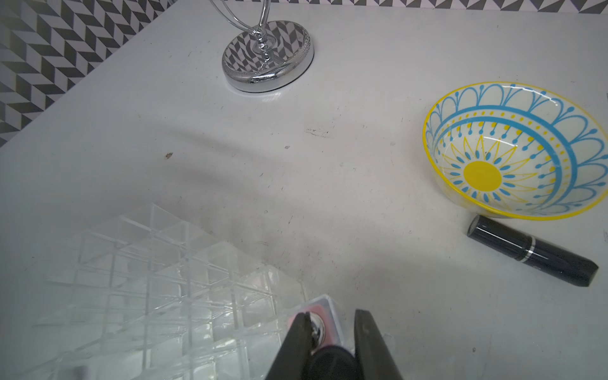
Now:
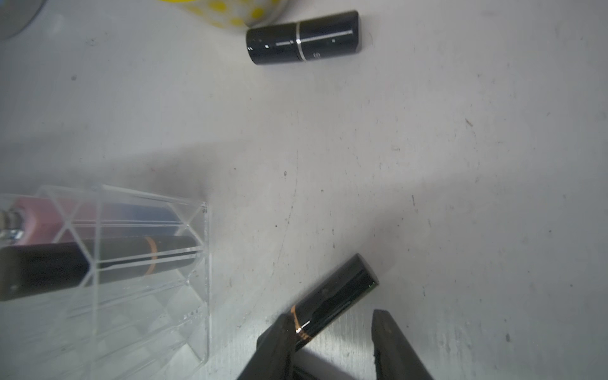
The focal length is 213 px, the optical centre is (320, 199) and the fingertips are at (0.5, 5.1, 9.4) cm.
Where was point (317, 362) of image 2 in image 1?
out of view
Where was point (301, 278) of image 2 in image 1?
out of view
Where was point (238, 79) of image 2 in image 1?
[437, 232]
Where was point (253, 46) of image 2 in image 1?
[480, 229]
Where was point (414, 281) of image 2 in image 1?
out of view
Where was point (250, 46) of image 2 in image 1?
[479, 226]
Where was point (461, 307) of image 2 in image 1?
out of view
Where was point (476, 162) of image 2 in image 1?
out of view
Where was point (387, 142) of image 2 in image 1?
out of view
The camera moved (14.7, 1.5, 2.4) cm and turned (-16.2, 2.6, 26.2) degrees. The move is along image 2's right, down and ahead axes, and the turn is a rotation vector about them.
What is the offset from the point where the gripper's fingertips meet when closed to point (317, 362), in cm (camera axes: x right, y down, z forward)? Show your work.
In image 1: out of view, so can't triangulate
Estimated depth ≈ 12.5 cm
Right of the camera ≈ -0.2 cm
Down from the camera ≈ 9.0 cm
Offset = (right, down, depth) - fingertips = (-0.2, 9.0, 12.5) - (0.5, 5.1, 9.4) = (-0.7, 3.9, 3.1) cm
Would closing now pinch that exact spot? no
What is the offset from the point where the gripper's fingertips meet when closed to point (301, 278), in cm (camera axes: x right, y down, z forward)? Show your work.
In image 1: out of view, so can't triangulate
Estimated depth ≈ 13.3 cm
Right of the camera ≈ -1.2 cm
Down from the camera ≈ 4.7 cm
Offset = (right, down, depth) - fingertips = (-1.2, 4.7, 13.3) - (0.5, 5.1, 9.4) = (-1.7, -0.4, 3.9) cm
Would closing now pinch that exact spot? no
